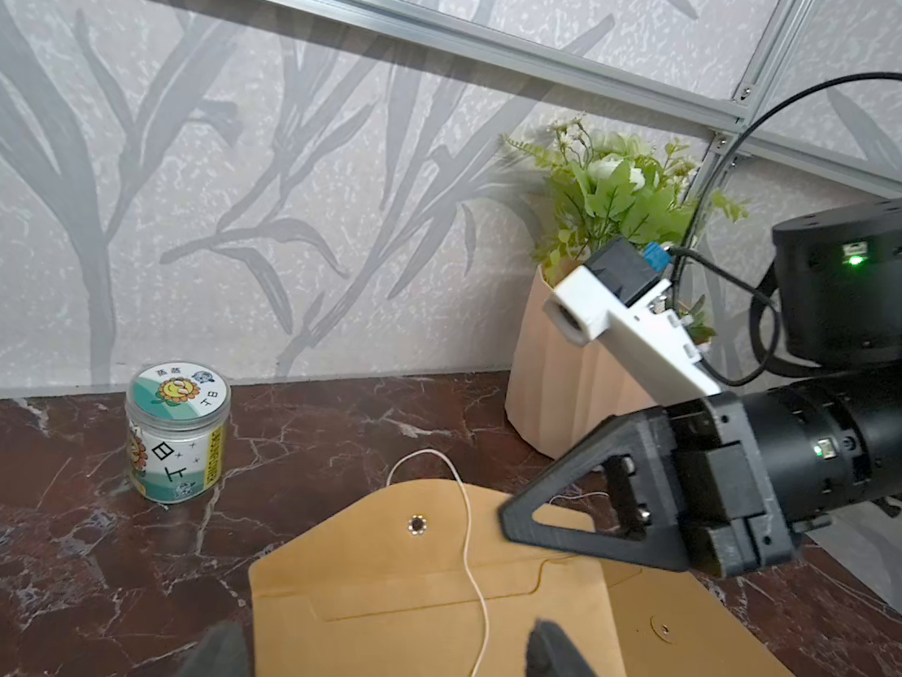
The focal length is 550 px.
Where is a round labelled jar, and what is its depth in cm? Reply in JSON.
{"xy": [177, 396], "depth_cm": 45.5}
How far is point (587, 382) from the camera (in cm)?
58.9
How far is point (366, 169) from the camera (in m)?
0.618
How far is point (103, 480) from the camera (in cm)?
47.8
